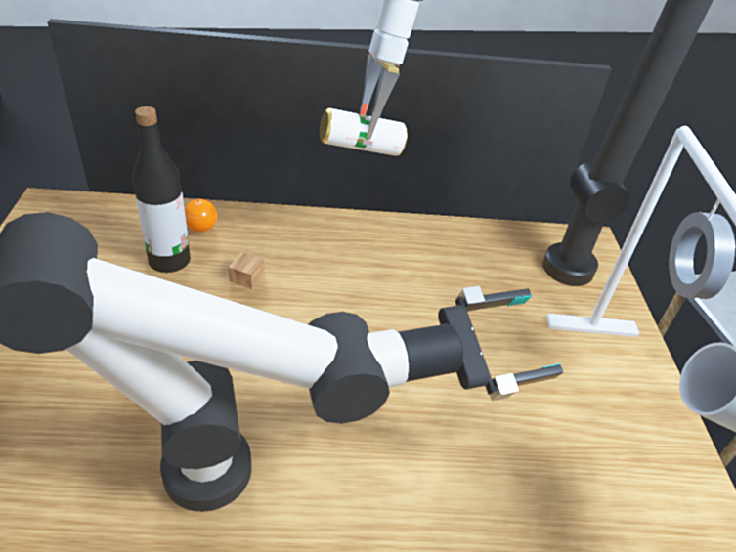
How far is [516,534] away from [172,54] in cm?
120.4

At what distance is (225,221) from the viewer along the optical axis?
127.4 cm

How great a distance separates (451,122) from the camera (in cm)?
153.1

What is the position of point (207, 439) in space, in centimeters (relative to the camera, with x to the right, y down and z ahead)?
(-18.5, 18.9, 72.7)

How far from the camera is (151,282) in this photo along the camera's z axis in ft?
2.011

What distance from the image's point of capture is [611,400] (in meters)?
1.014

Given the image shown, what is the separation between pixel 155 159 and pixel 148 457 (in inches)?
18.18

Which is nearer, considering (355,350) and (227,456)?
(355,350)

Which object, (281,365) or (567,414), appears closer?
(281,365)

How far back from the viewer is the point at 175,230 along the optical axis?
1095 mm

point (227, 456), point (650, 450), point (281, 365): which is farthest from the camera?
point (650, 450)

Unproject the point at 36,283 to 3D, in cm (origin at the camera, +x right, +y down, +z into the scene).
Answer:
(-27.6, 0.7, 52.4)

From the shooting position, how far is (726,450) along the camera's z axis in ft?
5.356

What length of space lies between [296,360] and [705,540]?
61.7 cm

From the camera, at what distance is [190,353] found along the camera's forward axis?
0.635 metres

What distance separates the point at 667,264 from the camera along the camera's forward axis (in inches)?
100.31

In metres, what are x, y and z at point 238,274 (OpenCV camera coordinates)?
(-0.230, -0.003, 1.119)

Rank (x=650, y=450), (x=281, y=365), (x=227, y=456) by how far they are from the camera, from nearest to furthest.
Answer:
(x=281, y=365) < (x=227, y=456) < (x=650, y=450)

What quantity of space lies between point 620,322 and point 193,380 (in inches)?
30.59

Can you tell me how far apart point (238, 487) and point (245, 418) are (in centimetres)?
12.9

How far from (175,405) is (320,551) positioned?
270 millimetres

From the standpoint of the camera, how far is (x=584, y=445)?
3.096ft

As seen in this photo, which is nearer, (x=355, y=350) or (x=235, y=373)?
(x=355, y=350)
